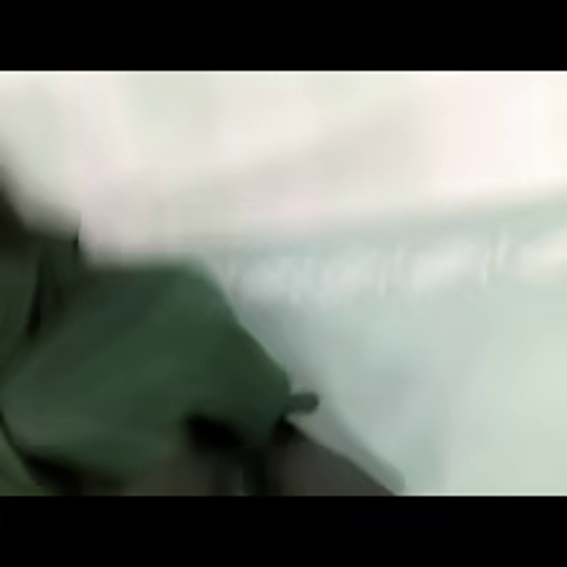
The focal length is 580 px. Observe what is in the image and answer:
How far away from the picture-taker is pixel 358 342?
9.12 inches

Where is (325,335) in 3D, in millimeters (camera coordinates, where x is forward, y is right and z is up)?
(238, 32, -8)

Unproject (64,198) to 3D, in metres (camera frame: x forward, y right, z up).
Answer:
(0.279, -0.087, 0.056)

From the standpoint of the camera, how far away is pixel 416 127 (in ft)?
0.67

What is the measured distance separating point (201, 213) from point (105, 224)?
53 millimetres

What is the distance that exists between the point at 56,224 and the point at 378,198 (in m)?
0.15

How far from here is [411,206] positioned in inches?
8.26

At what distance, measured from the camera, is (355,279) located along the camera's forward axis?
0.23 meters

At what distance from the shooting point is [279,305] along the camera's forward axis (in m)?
0.24

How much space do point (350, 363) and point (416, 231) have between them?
0.06 m

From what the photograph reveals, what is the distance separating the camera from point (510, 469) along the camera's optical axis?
0.22 metres

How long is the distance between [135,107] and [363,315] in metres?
0.13

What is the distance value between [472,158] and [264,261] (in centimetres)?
8.8

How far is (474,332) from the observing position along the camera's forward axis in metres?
0.21

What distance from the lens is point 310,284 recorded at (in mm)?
235

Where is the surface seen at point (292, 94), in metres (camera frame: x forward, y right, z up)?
(0.220, 0.017, 0.084)

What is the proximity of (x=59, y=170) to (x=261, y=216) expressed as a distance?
0.351 ft

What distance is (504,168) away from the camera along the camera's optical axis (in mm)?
194
